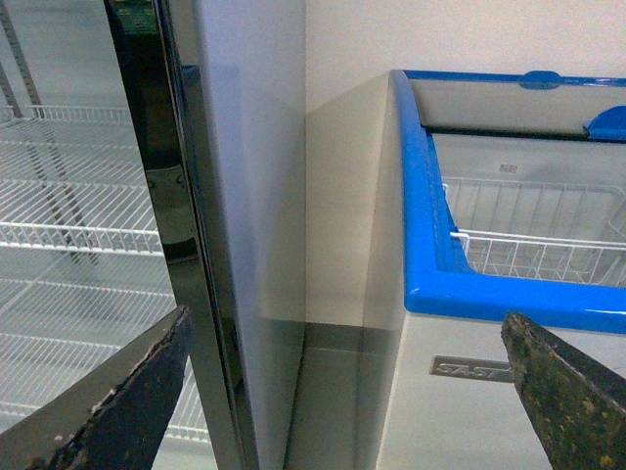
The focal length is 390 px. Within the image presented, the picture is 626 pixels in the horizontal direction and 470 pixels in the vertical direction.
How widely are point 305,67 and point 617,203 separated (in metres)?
0.655

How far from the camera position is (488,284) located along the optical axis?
295mm

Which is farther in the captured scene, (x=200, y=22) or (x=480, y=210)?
(x=480, y=210)

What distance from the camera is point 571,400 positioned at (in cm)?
7.7

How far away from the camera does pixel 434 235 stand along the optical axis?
34.0cm

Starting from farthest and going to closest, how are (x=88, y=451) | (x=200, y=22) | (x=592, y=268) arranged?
1. (x=592, y=268)
2. (x=200, y=22)
3. (x=88, y=451)

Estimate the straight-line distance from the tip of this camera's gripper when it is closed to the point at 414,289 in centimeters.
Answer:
20.4

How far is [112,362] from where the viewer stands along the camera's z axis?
0.075 meters

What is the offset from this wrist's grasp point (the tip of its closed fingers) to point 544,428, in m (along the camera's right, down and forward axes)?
(0.042, 0.020, -0.017)

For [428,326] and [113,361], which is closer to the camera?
[113,361]

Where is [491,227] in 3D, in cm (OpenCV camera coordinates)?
(37.3, -2.7, 81.2)

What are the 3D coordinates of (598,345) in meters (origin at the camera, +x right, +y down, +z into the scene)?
(0.218, 0.080, 0.295)

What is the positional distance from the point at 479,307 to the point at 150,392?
0.261m

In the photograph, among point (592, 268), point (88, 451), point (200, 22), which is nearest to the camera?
point (88, 451)

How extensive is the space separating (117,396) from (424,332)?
0.276 metres

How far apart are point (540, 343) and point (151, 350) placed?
83 millimetres

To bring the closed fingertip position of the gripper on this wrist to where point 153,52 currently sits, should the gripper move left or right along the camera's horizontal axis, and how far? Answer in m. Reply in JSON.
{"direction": "left", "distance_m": 0.100}

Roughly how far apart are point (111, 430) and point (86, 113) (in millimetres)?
866

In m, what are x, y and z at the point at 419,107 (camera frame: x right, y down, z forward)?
(0.153, -0.192, 0.560)

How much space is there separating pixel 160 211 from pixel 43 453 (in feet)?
0.795

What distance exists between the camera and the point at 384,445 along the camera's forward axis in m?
0.401

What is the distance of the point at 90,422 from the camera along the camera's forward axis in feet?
0.202

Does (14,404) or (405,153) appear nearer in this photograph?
(405,153)

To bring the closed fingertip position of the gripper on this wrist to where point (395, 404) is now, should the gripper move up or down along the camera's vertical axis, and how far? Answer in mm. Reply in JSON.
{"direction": "down", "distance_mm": 132}

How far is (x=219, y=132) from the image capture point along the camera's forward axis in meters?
0.282

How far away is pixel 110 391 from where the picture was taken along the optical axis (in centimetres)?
6.8

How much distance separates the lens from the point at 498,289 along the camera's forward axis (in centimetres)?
29.1
